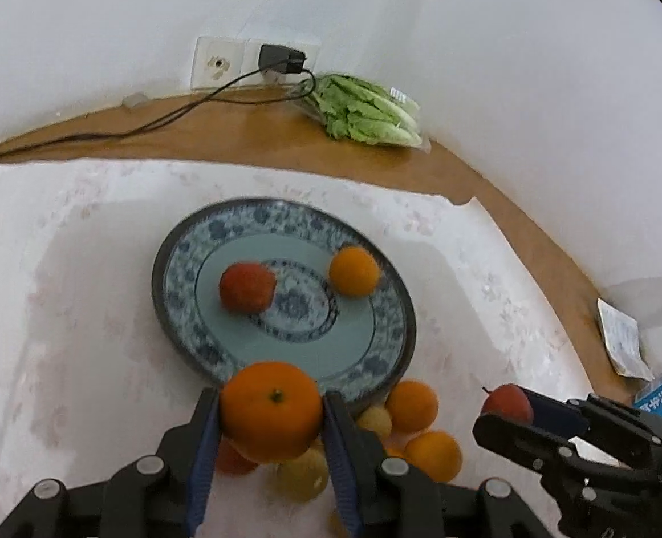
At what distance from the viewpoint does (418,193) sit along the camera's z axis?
0.452 metres

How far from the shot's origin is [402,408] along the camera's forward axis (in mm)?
181

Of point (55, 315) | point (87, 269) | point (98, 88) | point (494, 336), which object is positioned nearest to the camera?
point (55, 315)

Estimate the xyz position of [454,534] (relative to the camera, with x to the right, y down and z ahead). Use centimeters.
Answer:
(3.4, 6.2, 6.3)

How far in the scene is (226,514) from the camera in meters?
0.128

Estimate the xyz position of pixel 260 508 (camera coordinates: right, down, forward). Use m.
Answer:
(-0.030, 0.114, 0.137)

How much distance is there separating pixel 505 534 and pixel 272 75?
651 millimetres

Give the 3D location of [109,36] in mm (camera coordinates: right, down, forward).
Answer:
(-249, -301, 298)

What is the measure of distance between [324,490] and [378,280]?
0.157m

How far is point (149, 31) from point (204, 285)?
0.381 m

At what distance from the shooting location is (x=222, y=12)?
15.67 inches

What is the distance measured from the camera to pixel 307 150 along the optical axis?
0.421m

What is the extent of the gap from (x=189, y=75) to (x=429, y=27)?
48.6cm

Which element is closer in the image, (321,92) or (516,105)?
(321,92)

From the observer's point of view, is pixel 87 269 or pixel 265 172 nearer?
pixel 87 269

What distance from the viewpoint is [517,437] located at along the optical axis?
13.2 centimetres

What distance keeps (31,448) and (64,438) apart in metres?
0.020

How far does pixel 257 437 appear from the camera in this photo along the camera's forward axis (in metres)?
0.096

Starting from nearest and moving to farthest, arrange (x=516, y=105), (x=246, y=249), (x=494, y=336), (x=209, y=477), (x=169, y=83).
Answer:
(x=209, y=477)
(x=246, y=249)
(x=494, y=336)
(x=169, y=83)
(x=516, y=105)

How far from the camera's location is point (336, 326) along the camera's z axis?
229mm

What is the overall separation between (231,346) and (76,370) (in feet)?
0.296

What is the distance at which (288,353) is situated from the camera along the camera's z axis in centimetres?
20.1

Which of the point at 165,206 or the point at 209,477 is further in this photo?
the point at 165,206
